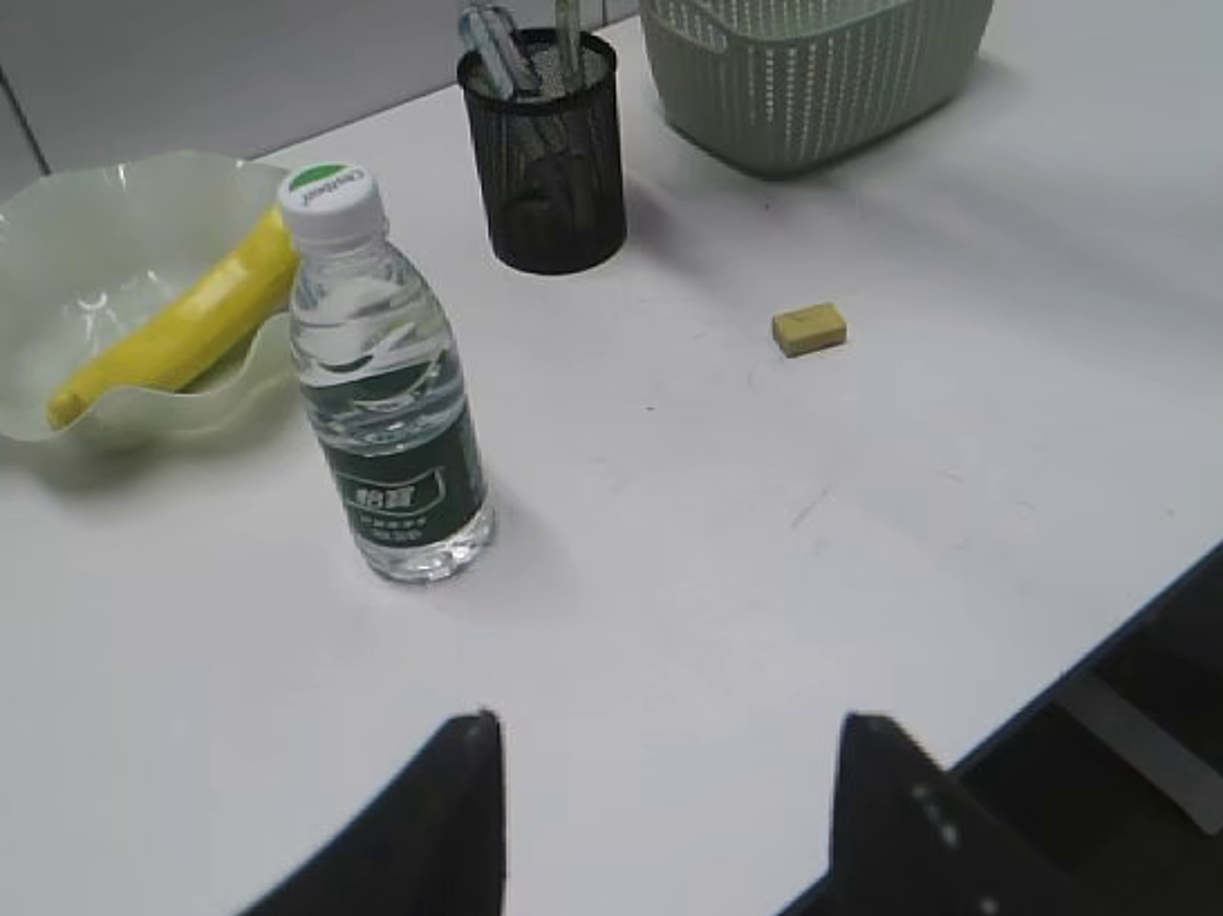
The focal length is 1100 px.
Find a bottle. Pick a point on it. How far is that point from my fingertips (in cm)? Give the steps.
Where the fingertips would meet: pixel (661, 785), depth ≈ 12.0 cm
Bottle: pixel (375, 346), depth ≈ 36.9 cm
Forward = object depth − fingertip depth = 36.9 − 12.0 = 24.9 cm
Right of the fingertips ≈ -9.1 cm
Down from the fingertips ≈ -8.2 cm
Total distance = √(forward² + right² + down²) = √(24.9² + (-9.1)² + (-8.2)²) = 27.7 cm
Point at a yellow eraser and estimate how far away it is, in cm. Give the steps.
Pixel: (807, 330)
Opposite edges: (777, 338), (842, 322)
Apparent size = √((842 − 777)² + (338 − 322)²) = 67 px
Actual size ≈ 3.3 cm
Distance = focal length × actual size ÷ apparent size = 1100 × 3.3 ÷ 67 = 54.2 cm
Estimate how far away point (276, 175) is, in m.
0.576
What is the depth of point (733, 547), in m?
0.459
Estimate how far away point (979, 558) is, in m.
0.448
